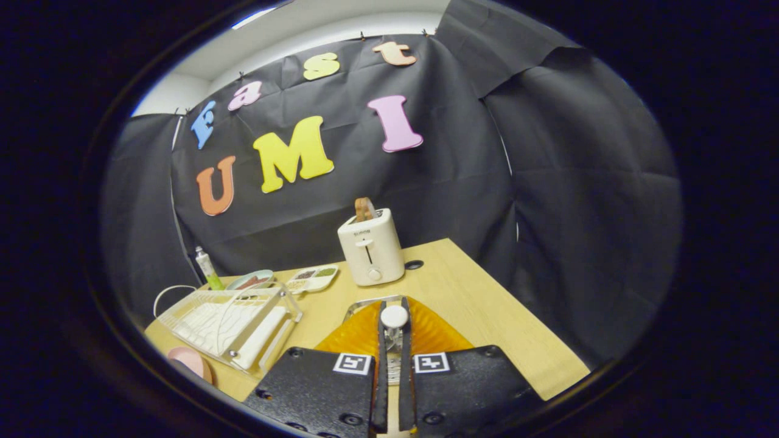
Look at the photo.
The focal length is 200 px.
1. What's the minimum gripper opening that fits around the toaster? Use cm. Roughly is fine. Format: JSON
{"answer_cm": 13}
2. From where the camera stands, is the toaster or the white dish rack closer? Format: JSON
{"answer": "white dish rack"}
